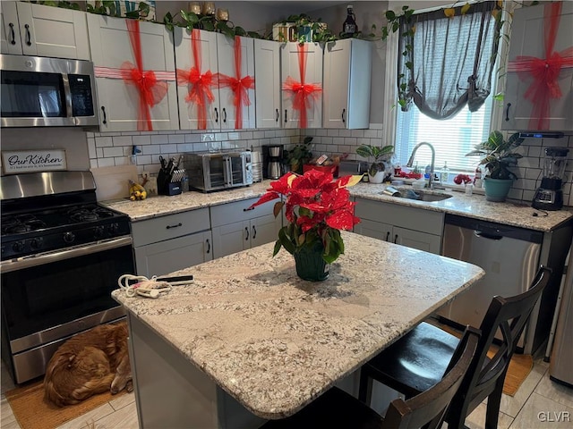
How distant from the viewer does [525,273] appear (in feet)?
8.48

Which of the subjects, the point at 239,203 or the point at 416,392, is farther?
the point at 239,203

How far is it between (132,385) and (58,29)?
226 centimetres

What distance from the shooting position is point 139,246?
2781 millimetres

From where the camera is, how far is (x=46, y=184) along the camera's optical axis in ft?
9.34

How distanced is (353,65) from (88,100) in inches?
87.7

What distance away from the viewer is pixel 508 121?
2.76 m

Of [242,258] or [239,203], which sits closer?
[242,258]

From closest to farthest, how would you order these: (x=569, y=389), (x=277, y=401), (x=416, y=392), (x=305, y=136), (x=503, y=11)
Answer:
(x=277, y=401)
(x=416, y=392)
(x=569, y=389)
(x=503, y=11)
(x=305, y=136)

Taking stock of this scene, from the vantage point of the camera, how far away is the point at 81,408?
7.43 feet

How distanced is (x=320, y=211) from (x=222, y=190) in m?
2.25

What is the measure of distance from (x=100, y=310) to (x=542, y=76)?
3256 mm

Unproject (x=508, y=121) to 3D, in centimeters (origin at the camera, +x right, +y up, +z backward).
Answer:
(153, 64, -276)

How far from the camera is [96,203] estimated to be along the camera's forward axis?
10.0ft

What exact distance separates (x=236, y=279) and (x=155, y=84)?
1.98 meters

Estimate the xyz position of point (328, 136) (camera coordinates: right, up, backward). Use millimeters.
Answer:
(448, 842, -4316)

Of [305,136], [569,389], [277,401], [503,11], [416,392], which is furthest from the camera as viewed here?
[305,136]

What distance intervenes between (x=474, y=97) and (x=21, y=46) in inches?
126

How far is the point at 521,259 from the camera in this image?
2.59m

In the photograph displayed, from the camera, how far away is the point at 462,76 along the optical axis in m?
3.29

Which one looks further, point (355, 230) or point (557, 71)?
point (355, 230)

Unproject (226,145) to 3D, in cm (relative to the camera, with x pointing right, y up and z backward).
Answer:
(-59, 68, -394)

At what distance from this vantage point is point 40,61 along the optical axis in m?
2.44
